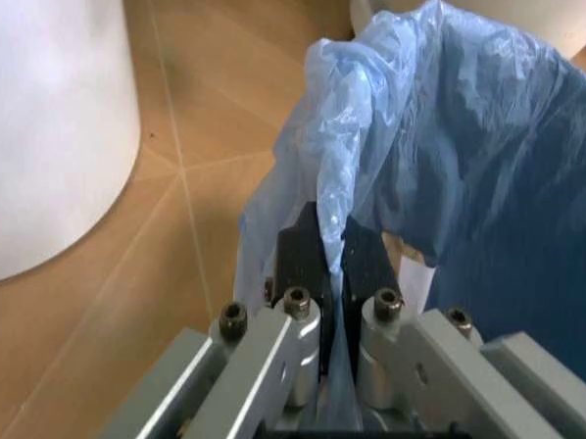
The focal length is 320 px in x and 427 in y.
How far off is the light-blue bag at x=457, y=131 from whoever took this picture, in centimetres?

19.7 centimeters.

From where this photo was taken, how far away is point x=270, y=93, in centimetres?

59.4 centimeters.

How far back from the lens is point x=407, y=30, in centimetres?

13.8 centimeters.

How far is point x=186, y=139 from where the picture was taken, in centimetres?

51.0 centimeters.

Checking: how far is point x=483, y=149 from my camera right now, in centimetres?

20.2 centimeters.

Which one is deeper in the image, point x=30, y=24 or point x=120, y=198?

Point x=120, y=198.

